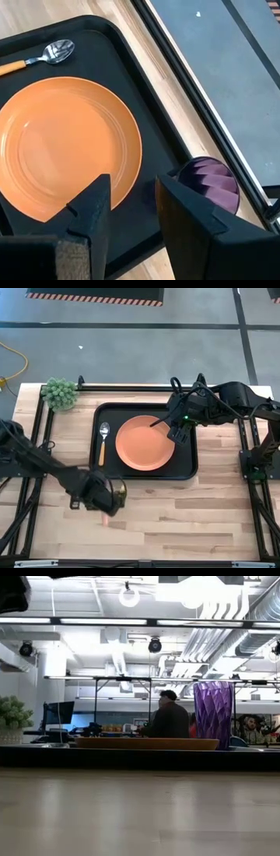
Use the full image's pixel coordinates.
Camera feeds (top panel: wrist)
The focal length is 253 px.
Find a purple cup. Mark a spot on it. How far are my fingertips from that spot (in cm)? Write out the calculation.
Where the fingertips would meet: pixel (137, 183), depth ≈ 10.9 cm
Purple cup: pixel (210, 183), depth ≈ 34.0 cm
Forward = object depth - fingertip depth = 34.0 - 10.9 = 23.1 cm
Right of the fingertips ≈ 12.2 cm
Down from the fingertips ≈ 3.9 cm
Straight-line distance = sqrt(forward^2 + right^2 + down^2) = sqrt(23.1^2 + 12.2^2 + 3.9^2) = 26.4 cm
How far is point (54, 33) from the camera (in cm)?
49.0
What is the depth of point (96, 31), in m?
0.522
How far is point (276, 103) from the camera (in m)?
1.676
